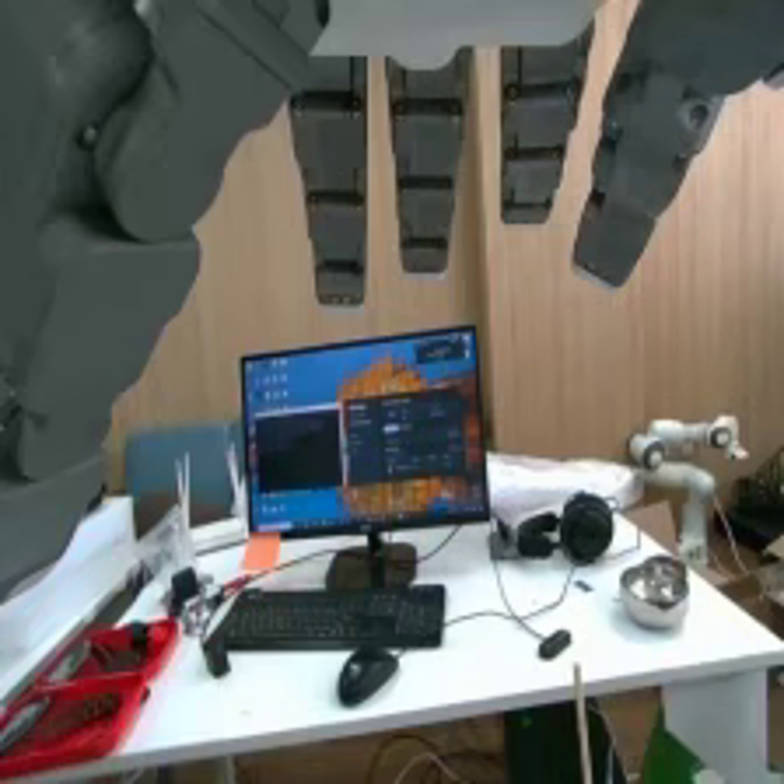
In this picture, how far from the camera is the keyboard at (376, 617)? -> 90.5 centimetres
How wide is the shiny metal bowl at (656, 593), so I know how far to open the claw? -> 11.2 centimetres
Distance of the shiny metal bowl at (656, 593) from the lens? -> 81.1 centimetres
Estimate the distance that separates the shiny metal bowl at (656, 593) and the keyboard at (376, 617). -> 49.4 centimetres
